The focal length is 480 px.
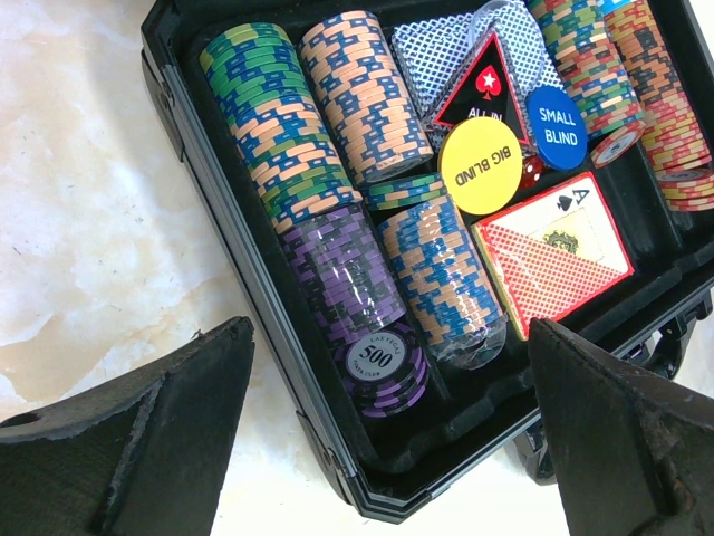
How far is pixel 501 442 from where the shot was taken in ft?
0.653

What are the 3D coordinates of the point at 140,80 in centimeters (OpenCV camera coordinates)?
(-9.6, -8.3, 21.9)

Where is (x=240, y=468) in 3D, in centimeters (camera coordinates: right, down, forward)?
(-5.0, 8.7, 21.1)

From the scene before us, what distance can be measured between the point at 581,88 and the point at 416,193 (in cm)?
14.0

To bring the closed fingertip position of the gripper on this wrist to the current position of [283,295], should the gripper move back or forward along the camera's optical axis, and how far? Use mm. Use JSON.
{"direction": "forward", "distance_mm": 37}

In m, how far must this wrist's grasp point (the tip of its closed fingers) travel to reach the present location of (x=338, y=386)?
0.053

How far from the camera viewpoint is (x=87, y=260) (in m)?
0.203

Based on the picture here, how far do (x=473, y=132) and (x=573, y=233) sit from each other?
0.084 meters

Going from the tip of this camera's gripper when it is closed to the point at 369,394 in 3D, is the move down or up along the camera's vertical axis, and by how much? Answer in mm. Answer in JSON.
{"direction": "down", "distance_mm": 32}

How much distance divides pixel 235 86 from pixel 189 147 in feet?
0.098

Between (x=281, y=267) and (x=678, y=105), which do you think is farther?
(x=678, y=105)

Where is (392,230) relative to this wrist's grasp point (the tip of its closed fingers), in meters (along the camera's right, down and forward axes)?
(0.005, -0.036, 0.063)

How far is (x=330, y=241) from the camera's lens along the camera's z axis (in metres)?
0.191

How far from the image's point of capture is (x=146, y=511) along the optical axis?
0.287 feet

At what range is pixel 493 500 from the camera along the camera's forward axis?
25.1 centimetres

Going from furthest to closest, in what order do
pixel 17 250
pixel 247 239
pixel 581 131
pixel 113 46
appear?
1. pixel 581 131
2. pixel 113 46
3. pixel 17 250
4. pixel 247 239

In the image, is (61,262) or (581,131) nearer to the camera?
(61,262)

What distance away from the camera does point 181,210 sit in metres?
0.218

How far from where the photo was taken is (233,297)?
0.220 meters

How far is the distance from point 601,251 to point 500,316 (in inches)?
3.71

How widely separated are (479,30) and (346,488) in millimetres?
225

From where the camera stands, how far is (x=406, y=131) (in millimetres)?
208

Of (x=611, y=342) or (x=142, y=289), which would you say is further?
(x=611, y=342)

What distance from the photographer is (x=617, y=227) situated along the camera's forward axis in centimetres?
29.2

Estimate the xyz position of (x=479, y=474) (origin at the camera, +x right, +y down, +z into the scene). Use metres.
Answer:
(0.065, 0.109, 0.250)

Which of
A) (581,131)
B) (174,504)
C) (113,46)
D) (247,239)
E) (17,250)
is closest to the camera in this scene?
(174,504)

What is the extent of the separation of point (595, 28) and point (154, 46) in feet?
0.758
